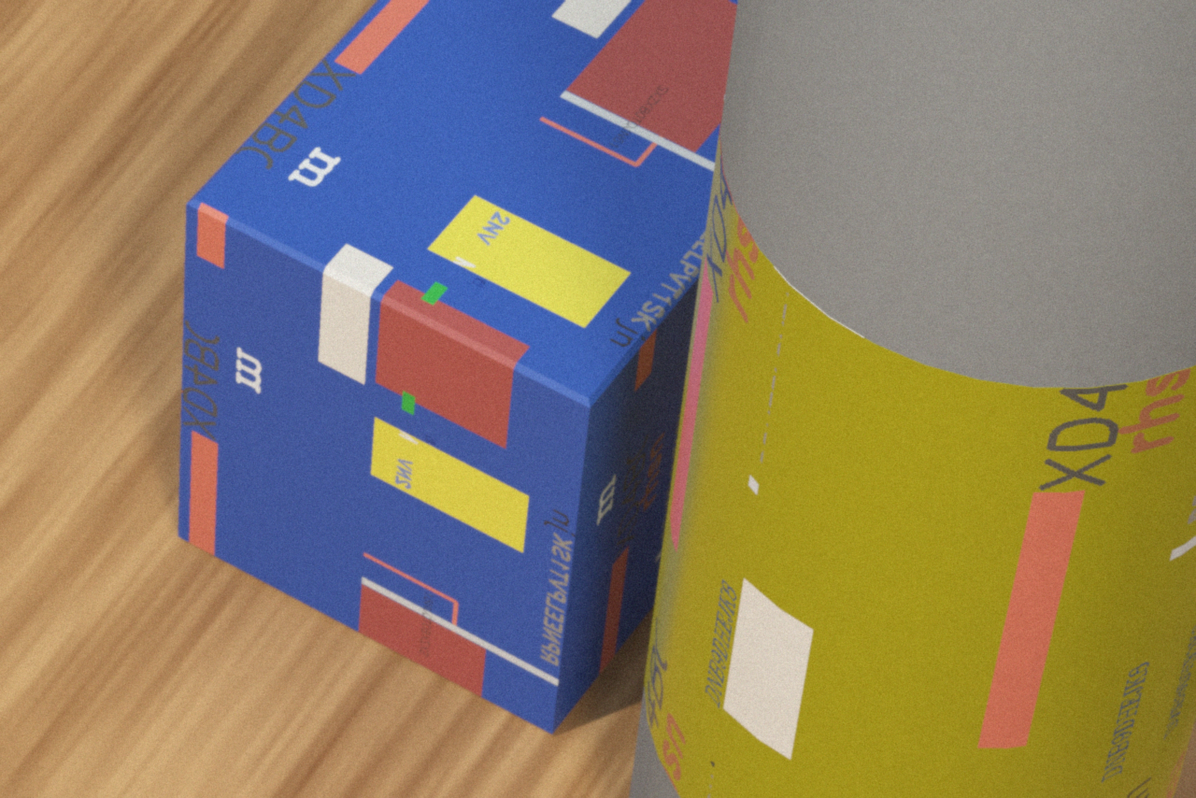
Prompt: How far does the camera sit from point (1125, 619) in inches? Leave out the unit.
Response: 25.6

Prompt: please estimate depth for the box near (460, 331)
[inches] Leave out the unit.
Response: 27.9

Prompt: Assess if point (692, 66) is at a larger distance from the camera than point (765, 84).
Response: yep

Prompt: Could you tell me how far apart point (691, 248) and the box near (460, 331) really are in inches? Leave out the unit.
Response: 1.5

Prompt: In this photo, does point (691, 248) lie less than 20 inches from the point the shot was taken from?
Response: nope

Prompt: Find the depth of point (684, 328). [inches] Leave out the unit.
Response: 28.5

